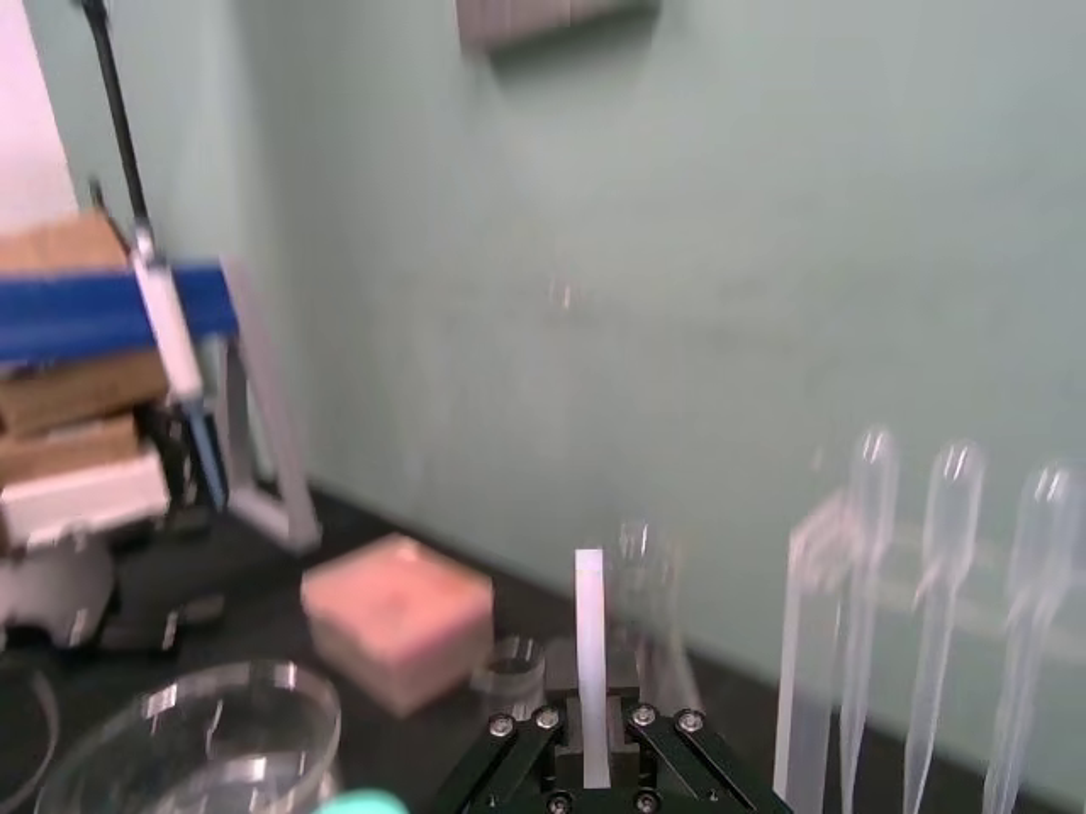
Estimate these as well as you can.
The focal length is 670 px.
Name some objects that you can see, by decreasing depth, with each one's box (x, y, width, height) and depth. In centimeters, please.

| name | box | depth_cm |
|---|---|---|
| cardboard box | [0, 415, 139, 72] | 156.7 |
| cardboard box | [0, 351, 168, 87] | 155.1 |
| cardboard box | [0, 212, 127, 64] | 151.2 |
| cardboard box | [0, 449, 170, 99] | 144.6 |
| white blue pipette | [131, 226, 95, 284] | 55.6 |
| pink box | [302, 534, 192, 182] | 42.3 |
| clear glass beaker | [472, 636, 73, 85] | 37.8 |
| clear glass beaker | [36, 661, 305, 153] | 28.0 |
| clear plastic pipette | [903, 443, 81, 371] | 22.5 |
| clear acrylic rack | [774, 429, 312, 385] | 22.3 |
| clear plastic pipette | [840, 427, 59, 387] | 20.8 |
| clear plastic pipette | [982, 465, 101, 349] | 17.4 |

